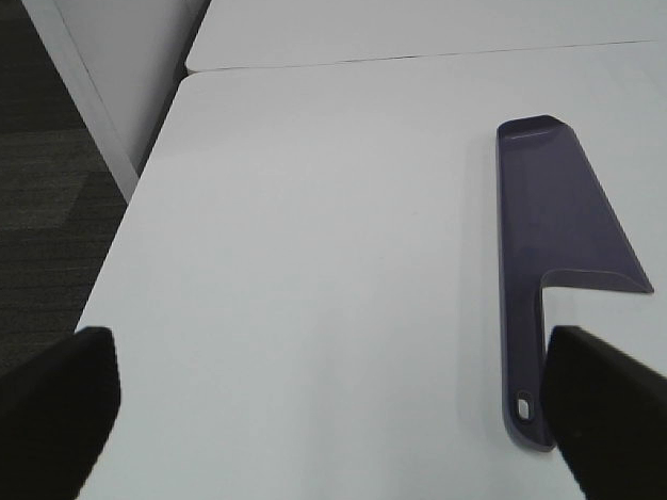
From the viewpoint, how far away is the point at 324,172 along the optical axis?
564 mm

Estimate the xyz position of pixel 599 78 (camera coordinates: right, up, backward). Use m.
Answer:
(0.319, 0.206, -0.630)

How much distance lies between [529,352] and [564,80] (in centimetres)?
39.0

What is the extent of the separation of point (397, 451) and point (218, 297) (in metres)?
0.200

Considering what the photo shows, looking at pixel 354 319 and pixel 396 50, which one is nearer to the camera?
pixel 354 319

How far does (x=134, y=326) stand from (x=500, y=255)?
326 mm

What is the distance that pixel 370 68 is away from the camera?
683 mm

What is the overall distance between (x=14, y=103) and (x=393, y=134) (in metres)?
1.917

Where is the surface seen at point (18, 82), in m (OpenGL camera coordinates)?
(-1.239, 0.659, -2.059)

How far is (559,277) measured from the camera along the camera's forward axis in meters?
0.452

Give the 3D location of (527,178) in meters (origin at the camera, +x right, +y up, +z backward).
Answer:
(0.195, 0.072, -0.528)

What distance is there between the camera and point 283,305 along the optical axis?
18.08 inches

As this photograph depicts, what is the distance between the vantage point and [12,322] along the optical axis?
1342 millimetres

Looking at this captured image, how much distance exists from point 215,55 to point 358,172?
1.066 feet

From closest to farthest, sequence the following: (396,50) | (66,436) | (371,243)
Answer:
(66,436), (371,243), (396,50)

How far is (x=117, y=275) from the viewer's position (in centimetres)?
49.7

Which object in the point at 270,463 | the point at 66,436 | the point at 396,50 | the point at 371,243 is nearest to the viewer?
the point at 66,436

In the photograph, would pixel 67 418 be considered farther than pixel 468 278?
No

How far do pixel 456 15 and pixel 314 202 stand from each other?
408 millimetres

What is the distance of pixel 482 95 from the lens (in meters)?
0.627

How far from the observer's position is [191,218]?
0.537 metres

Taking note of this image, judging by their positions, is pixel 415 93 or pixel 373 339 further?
pixel 415 93

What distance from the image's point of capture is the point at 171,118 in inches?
25.51
